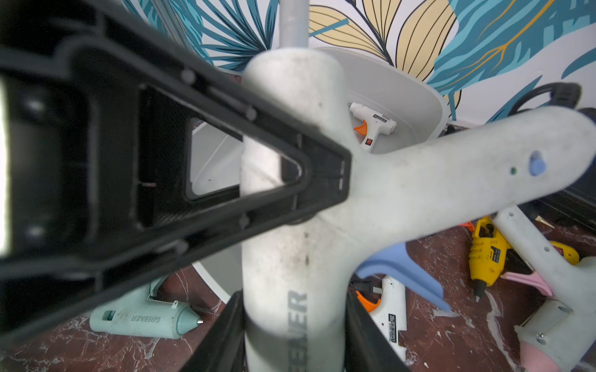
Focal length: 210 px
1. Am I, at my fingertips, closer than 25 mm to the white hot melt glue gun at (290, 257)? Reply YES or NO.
NO
